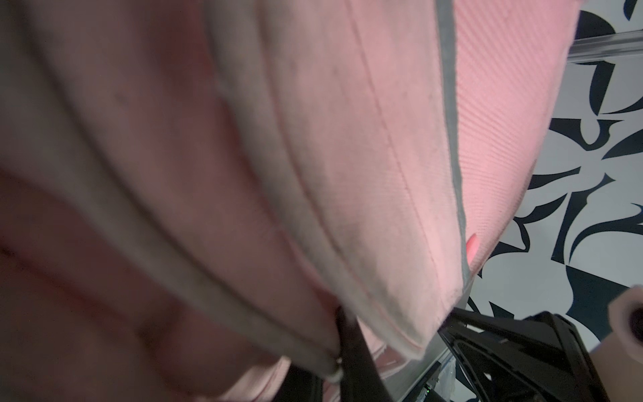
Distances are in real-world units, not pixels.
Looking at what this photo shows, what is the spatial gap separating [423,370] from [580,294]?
409mm

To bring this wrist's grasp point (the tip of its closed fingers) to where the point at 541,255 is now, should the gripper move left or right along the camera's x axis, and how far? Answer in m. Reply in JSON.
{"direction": "right", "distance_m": 0.545}

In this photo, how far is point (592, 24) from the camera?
0.476 meters

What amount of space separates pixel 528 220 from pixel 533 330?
575mm

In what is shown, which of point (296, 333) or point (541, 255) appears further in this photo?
point (541, 255)

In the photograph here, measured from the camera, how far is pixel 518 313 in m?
0.596

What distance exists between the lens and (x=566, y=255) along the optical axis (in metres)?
0.543

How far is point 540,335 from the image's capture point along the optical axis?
16.3 centimetres

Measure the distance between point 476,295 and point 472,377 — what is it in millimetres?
613

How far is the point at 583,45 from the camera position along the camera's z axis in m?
0.522

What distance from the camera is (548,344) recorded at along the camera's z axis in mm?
157

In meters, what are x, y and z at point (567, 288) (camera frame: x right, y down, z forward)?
(0.573, 0.214, 0.538)

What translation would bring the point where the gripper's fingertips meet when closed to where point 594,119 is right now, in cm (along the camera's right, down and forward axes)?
(62.2, -21.1, 42.8)

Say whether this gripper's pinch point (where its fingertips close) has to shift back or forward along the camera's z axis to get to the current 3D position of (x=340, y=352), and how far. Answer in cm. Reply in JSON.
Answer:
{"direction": "back", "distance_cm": 2.3}

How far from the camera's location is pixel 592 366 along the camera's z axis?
0.150m

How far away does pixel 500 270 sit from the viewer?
2.072 feet

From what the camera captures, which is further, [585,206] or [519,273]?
[519,273]

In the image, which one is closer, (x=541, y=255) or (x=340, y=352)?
(x=340, y=352)

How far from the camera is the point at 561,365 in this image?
0.500 feet

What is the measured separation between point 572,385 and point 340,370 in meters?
0.178

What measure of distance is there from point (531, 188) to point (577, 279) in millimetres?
219

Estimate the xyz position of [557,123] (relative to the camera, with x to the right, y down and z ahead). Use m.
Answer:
(0.578, -0.163, 0.566)

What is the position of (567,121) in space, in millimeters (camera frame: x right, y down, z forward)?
(591, -165, 553)

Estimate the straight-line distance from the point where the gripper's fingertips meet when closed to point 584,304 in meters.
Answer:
0.750

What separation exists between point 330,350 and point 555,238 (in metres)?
0.746
